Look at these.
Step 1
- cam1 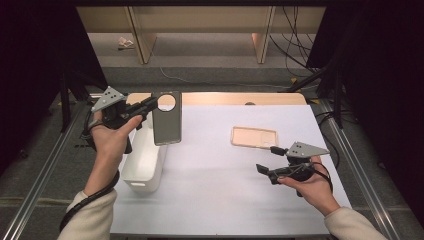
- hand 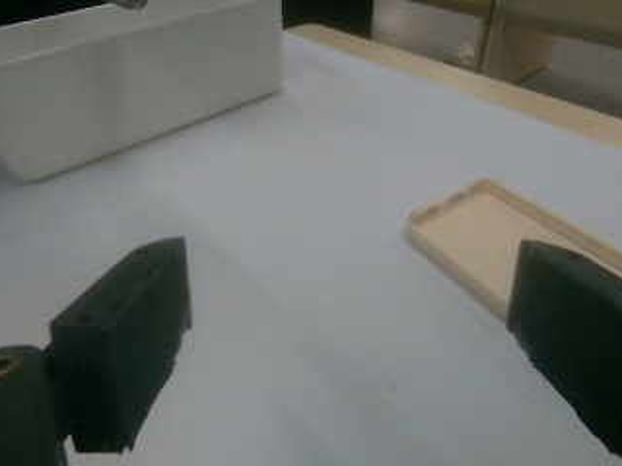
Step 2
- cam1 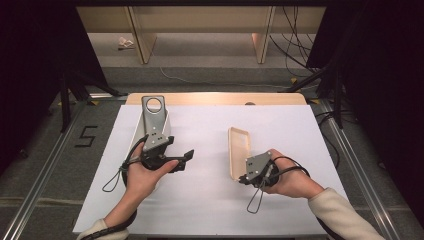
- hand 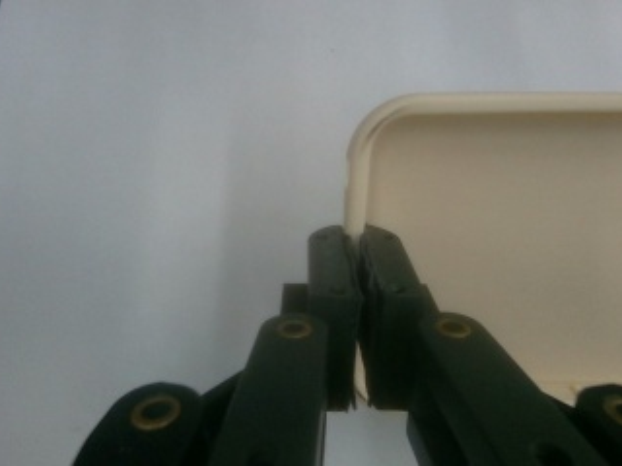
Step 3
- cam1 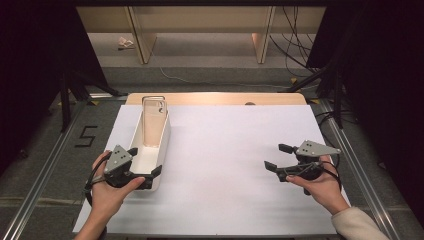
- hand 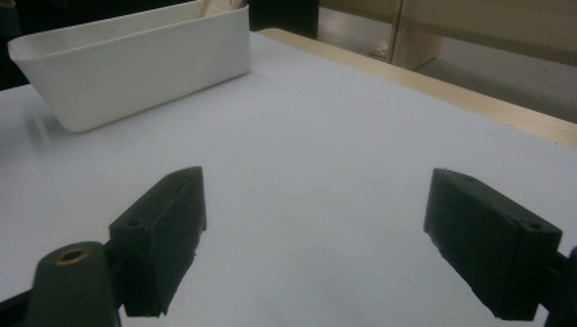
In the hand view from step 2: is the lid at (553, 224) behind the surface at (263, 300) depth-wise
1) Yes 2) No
2
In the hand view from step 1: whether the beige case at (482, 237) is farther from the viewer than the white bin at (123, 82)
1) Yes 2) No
2
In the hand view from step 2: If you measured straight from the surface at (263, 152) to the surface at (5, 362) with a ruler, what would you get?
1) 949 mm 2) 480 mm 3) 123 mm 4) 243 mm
3
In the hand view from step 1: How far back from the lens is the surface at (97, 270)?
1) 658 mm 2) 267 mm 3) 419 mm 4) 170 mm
2
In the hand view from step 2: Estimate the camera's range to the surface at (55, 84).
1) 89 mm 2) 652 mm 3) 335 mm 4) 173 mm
4
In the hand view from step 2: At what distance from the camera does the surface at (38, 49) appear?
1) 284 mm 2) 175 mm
2
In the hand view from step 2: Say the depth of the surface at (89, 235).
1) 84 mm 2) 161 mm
2
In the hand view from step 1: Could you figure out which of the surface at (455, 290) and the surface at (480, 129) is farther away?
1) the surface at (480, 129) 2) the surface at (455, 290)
1
